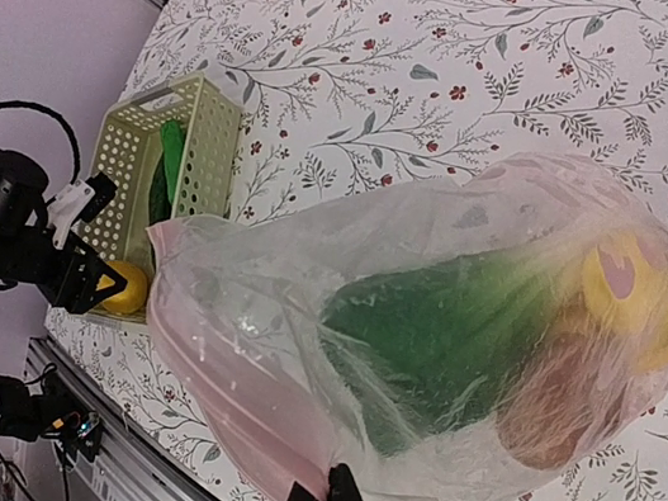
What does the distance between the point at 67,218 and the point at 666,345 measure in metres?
0.546

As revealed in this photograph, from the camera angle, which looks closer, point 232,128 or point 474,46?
point 474,46

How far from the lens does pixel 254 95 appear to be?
51.0 centimetres

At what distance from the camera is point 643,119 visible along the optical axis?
11.48 inches

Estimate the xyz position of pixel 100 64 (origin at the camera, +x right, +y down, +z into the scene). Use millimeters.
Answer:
(-443, -360, 693)

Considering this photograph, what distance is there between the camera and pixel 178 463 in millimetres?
449

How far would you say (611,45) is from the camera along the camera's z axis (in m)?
0.314

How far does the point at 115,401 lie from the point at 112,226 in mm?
243

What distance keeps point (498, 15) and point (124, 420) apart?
26.09 inches

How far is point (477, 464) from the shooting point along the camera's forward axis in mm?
274

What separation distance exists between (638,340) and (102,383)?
63.6 centimetres

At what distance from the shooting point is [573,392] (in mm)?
254

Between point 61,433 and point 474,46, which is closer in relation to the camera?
point 474,46

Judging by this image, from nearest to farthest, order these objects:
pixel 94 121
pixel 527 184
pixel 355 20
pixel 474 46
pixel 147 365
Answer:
pixel 527 184, pixel 474 46, pixel 355 20, pixel 147 365, pixel 94 121

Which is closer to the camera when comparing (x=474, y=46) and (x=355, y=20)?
(x=474, y=46)

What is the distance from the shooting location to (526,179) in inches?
13.07

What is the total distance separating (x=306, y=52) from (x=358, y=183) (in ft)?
0.646

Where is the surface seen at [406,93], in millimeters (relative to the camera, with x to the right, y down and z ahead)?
(72, -156, 407)

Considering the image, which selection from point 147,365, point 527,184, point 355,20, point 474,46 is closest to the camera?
point 527,184

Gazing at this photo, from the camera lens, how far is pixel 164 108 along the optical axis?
0.525 metres

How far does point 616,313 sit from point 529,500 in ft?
0.520

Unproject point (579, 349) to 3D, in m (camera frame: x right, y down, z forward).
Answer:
(0.166, 0.065, 0.255)

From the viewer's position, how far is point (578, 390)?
25.3 centimetres
